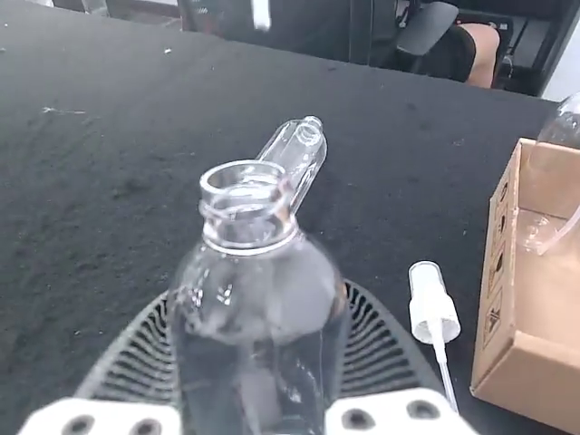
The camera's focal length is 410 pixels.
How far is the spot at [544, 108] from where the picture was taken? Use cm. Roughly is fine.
33
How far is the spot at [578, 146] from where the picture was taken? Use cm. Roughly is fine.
22
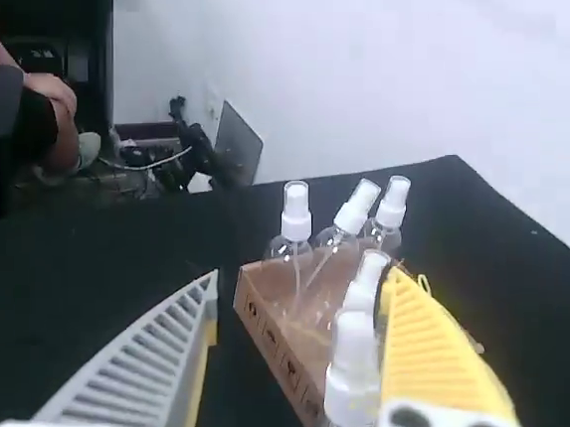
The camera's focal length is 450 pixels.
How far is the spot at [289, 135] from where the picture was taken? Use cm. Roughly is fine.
127
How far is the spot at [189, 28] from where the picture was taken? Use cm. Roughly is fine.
168
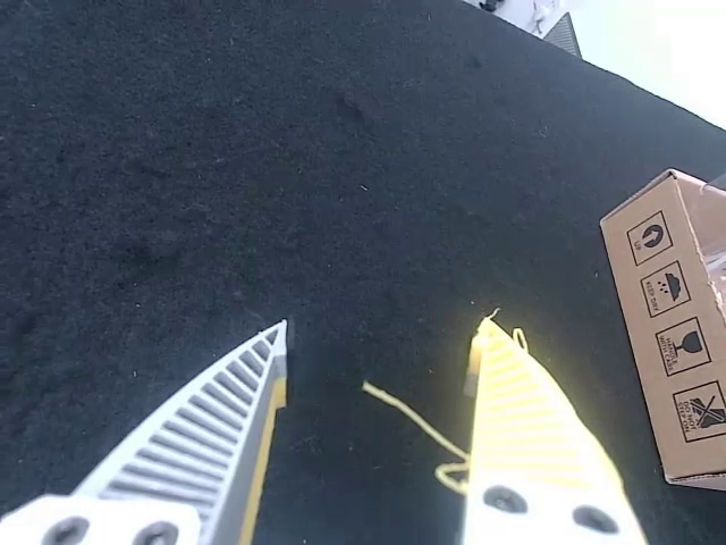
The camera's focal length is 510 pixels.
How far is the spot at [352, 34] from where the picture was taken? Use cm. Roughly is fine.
32
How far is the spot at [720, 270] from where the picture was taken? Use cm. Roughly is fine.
32
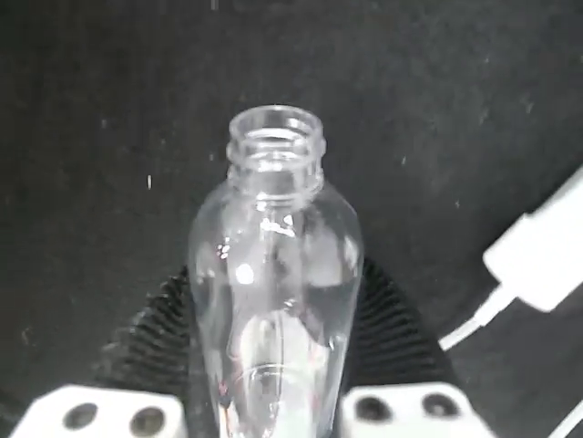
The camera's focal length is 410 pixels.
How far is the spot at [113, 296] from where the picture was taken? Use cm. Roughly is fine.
15
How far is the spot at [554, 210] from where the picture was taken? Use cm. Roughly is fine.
12
